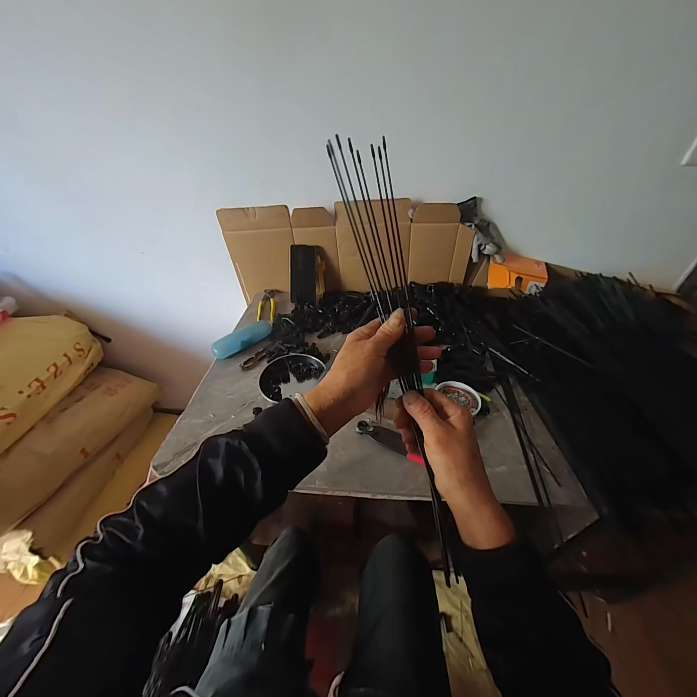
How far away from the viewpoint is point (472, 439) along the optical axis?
302 millimetres

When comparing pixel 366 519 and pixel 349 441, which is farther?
pixel 366 519

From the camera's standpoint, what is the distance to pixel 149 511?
232 mm

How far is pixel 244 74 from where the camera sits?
880mm

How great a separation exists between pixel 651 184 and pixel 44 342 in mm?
1825

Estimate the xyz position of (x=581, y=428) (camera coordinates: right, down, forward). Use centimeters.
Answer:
(41.1, 14.2, 52.2)

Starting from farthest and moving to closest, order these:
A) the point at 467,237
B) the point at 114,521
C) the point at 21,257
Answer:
1. the point at 21,257
2. the point at 467,237
3. the point at 114,521

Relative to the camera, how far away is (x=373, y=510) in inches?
42.46

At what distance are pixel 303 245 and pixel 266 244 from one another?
115 millimetres

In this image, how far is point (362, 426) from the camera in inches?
21.26

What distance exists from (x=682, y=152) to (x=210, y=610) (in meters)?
1.817

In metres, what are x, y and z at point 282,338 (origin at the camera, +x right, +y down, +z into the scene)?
(-0.169, -0.026, 0.755)

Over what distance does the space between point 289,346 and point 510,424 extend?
507 mm

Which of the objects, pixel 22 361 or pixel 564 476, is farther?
pixel 22 361

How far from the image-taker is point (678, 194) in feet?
2.538

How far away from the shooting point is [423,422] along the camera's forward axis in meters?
0.309

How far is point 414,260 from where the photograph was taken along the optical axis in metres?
0.868

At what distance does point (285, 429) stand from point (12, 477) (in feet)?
3.468

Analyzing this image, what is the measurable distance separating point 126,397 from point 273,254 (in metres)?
0.817

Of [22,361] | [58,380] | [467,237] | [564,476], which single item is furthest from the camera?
[58,380]

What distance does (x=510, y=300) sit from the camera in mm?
871

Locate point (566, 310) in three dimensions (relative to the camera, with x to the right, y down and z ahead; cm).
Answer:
(50.7, -8.7, 68.7)

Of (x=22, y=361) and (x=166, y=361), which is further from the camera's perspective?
(x=166, y=361)
